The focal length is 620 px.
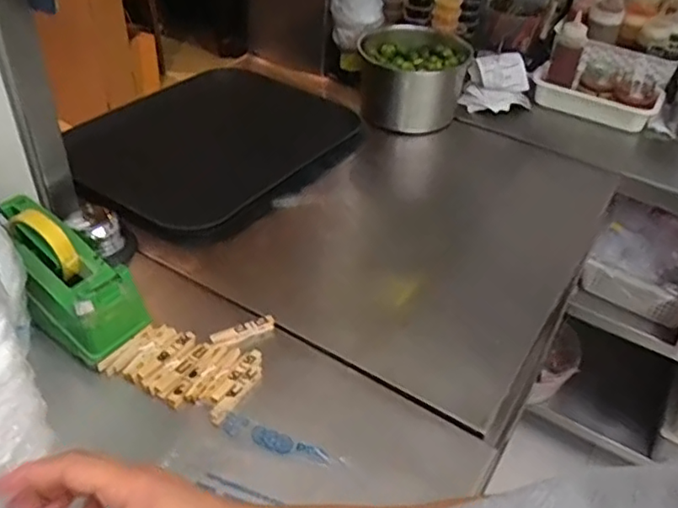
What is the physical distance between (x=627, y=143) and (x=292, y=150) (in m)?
0.607

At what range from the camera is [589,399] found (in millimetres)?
1421

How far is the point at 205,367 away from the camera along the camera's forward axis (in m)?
0.635

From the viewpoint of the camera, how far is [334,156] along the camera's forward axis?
1.053m

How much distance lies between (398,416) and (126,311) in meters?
0.295

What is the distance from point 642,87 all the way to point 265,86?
69.5cm

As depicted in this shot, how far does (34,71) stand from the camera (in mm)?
682

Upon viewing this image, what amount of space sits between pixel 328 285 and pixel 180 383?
0.504 m

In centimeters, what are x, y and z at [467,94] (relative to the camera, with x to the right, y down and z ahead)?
(24.2, -30.0, 116.5)

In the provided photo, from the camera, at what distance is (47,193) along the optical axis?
76.3cm

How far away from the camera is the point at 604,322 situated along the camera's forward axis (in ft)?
4.125

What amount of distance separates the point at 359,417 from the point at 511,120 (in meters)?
0.731

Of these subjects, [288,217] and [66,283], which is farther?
[288,217]

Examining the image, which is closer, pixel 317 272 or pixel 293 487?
pixel 293 487

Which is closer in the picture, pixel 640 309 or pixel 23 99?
pixel 23 99

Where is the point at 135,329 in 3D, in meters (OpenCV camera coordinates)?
(-0.212, 0.079, 0.645)

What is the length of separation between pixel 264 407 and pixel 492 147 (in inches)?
29.00

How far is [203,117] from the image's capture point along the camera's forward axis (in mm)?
1106

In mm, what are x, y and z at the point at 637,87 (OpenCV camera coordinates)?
(544, -305, 1129)

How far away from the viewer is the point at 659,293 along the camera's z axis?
1.161 meters

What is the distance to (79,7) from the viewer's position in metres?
2.193

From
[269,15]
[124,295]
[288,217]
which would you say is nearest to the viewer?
[124,295]

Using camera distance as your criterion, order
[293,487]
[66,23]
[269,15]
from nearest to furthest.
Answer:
[293,487]
[269,15]
[66,23]
